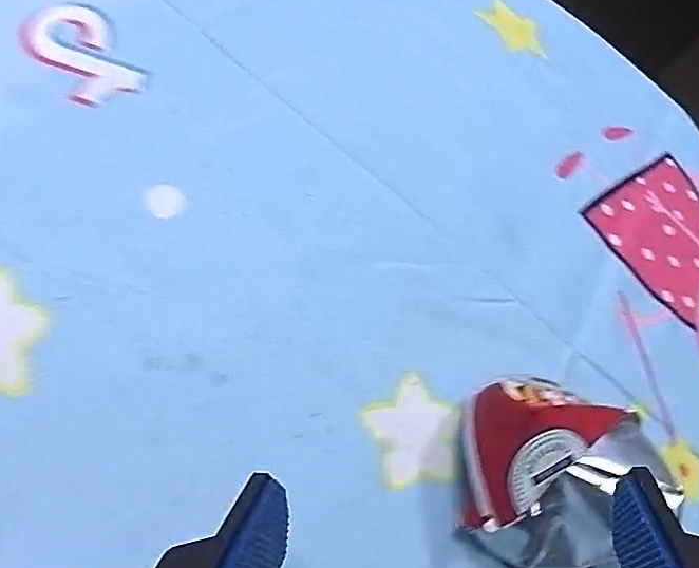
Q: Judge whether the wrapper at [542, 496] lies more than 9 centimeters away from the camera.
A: Yes.
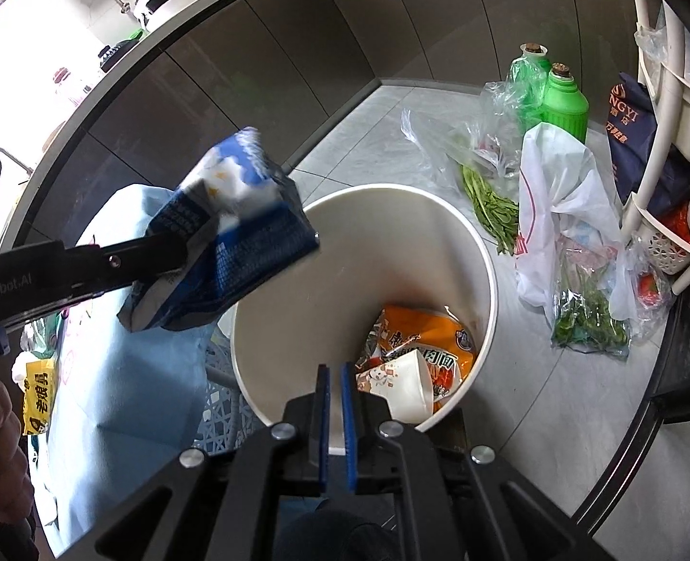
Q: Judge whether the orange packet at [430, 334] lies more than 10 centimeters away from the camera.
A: Yes.
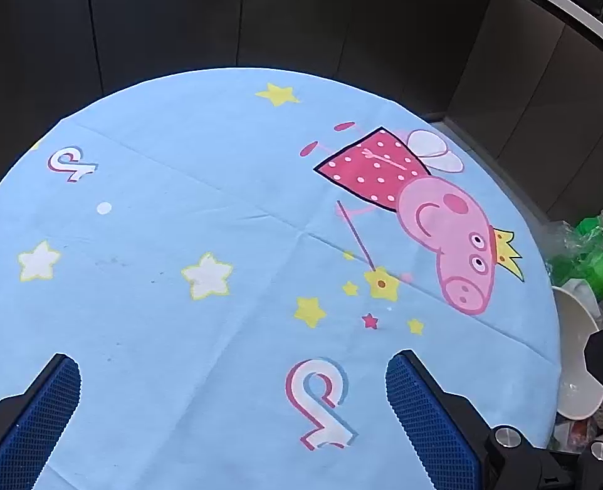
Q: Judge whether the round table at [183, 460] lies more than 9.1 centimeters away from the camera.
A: Yes.
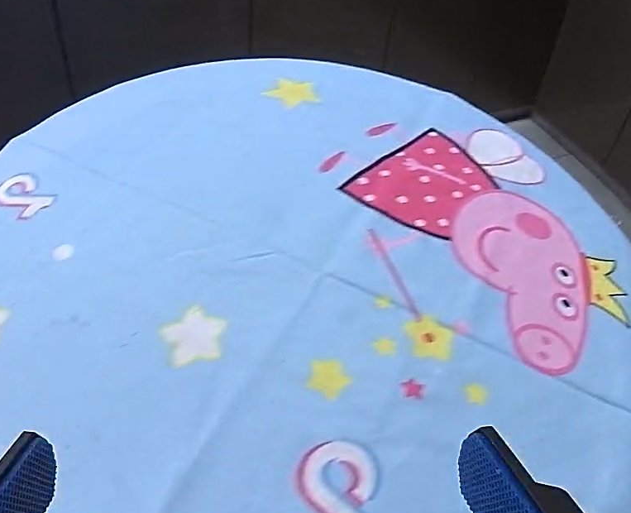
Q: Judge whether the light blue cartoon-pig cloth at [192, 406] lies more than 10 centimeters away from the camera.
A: Yes.
